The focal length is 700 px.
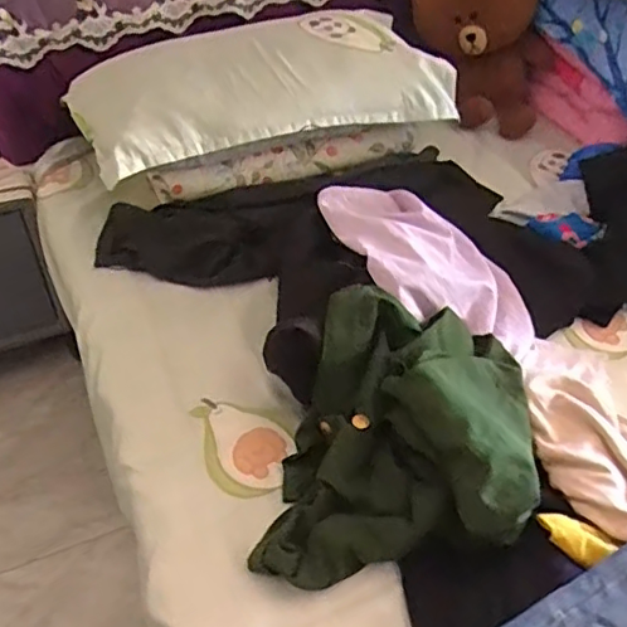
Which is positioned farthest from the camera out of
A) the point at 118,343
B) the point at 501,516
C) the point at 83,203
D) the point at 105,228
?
the point at 83,203

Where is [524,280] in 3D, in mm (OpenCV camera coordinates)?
(399, -63, 1331)

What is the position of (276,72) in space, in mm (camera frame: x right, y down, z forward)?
(-73, -474, 1377)

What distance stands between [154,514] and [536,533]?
19.27 inches

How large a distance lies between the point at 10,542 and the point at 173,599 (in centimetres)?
76.5

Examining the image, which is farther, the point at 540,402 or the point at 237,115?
the point at 237,115

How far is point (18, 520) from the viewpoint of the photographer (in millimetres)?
1490

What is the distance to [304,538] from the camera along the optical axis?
87.6 centimetres

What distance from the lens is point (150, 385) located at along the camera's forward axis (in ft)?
3.630

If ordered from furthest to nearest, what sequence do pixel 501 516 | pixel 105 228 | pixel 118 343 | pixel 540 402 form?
pixel 105 228
pixel 118 343
pixel 540 402
pixel 501 516

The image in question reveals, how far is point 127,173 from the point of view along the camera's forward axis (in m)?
1.213

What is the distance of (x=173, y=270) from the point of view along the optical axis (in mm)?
1289

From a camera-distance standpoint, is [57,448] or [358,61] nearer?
[358,61]

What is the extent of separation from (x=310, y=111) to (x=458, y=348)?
64.2cm

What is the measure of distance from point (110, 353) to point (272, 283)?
0.303 metres

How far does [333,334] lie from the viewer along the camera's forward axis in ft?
3.145

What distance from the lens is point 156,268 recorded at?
1.299 m

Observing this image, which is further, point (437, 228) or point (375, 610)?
point (437, 228)

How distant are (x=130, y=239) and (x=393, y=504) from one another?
72.8 cm

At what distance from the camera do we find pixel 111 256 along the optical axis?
1.309 m

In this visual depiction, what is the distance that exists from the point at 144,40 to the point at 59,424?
3.033 feet

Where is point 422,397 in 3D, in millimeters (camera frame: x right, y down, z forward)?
(139, 107, 899)

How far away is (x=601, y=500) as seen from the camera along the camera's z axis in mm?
900
